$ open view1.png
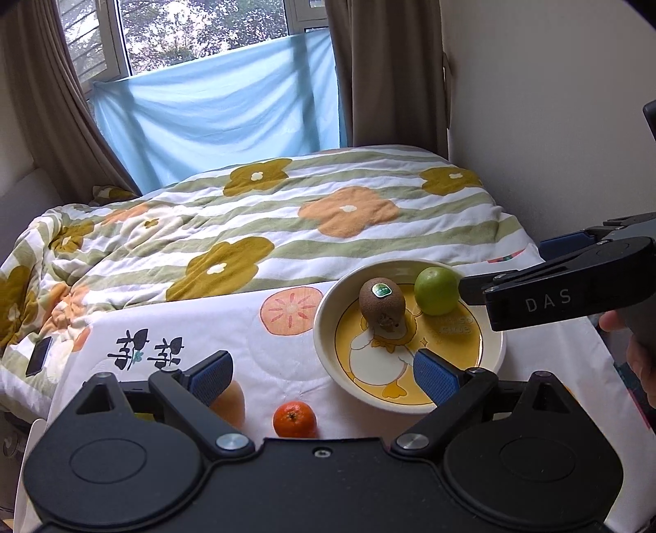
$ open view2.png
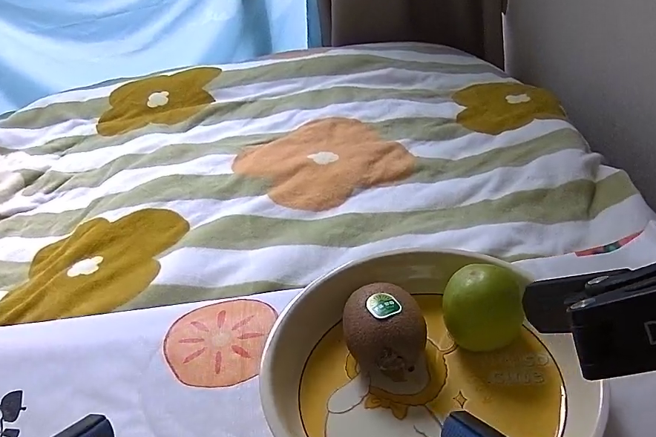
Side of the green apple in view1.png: right.
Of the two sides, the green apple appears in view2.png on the right.
